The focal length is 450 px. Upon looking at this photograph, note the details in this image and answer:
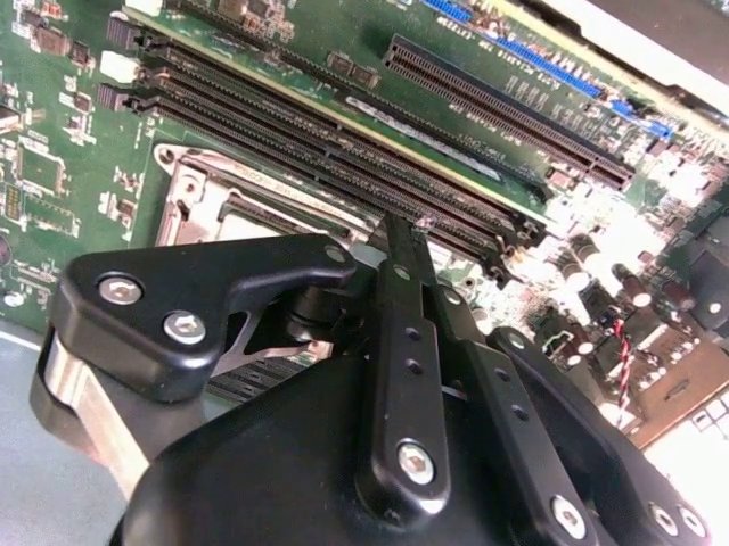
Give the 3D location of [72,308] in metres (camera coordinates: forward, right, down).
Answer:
(0.067, -0.044, 0.006)

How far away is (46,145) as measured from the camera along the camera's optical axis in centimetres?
16.8

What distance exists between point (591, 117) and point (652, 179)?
33 mm

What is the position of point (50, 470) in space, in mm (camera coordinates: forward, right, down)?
(178, -125, 80)

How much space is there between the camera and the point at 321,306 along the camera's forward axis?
0.109 m

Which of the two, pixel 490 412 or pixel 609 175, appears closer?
pixel 490 412

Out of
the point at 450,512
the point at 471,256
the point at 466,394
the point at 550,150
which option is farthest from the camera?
the point at 471,256

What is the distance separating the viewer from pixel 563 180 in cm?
15.8

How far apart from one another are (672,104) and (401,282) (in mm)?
65

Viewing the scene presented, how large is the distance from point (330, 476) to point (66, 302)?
4.8 cm

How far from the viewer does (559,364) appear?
0.201 m

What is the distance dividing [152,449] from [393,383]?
3.8cm

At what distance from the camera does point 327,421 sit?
7.2 cm

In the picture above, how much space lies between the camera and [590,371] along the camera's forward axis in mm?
189

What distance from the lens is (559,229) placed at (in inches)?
5.96

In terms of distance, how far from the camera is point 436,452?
0.066 m

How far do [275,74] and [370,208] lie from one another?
59mm

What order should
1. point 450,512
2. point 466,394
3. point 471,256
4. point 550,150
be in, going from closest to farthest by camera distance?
point 450,512 < point 466,394 < point 550,150 < point 471,256

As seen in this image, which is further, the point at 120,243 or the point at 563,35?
the point at 120,243

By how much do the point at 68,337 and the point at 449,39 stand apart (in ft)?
0.425

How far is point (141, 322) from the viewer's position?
0.069 metres

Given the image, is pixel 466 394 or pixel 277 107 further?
pixel 277 107

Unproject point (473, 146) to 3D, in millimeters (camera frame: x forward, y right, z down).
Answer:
(155, 38, -43)
